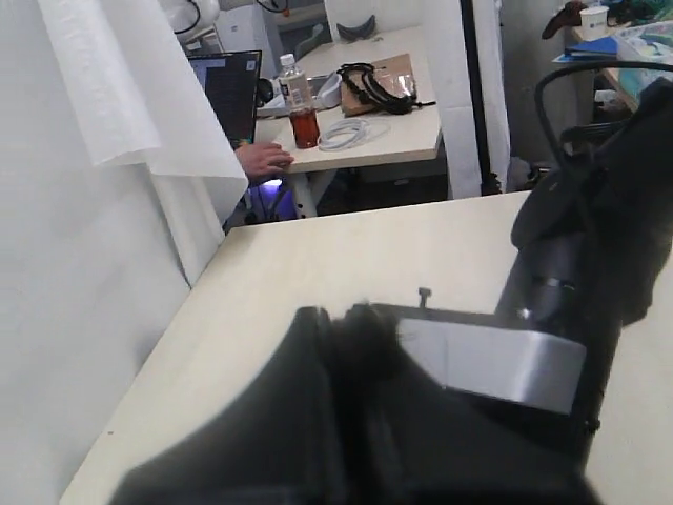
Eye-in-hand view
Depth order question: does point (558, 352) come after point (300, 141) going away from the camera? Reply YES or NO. NO
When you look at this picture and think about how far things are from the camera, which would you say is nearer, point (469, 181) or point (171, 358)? Point (171, 358)
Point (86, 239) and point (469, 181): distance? 74.4 centimetres
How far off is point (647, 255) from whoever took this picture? 29.7 centimetres
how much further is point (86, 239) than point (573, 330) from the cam 33.1 centimetres
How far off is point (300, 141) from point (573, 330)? 118.8 centimetres
